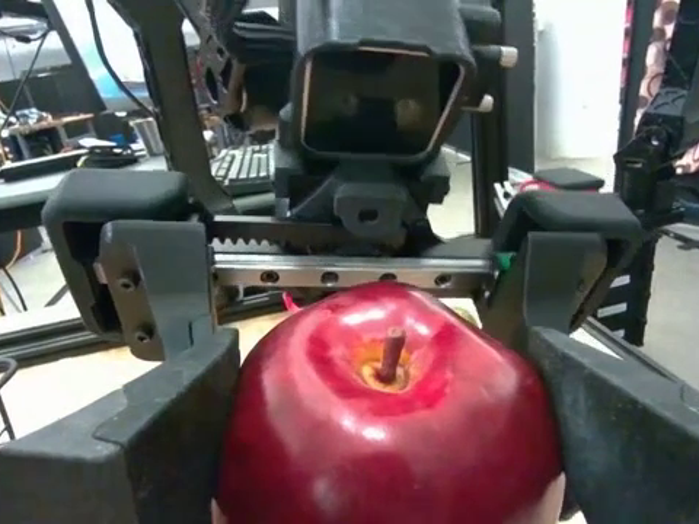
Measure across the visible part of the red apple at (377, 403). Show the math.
Physical size: about 6.1 cm
Opposite edges: (235, 403), (548, 403)
Size in the image = 548 - 235 = 313 px
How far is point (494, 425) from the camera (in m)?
0.081
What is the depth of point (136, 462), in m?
0.061
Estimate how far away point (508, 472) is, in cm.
7.9
